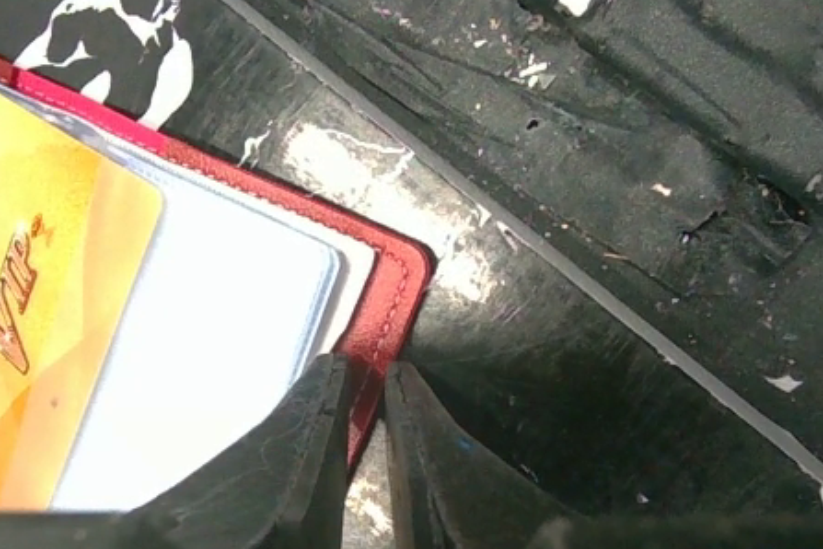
Q: Along the approach direction, how far is the gold VIP card at (26,321) past the fingertips?
A: 19mm or so.
Q: How far is the gold VIP card at (26,321) laterally from where the fingertips are?
A: It's 72mm left.
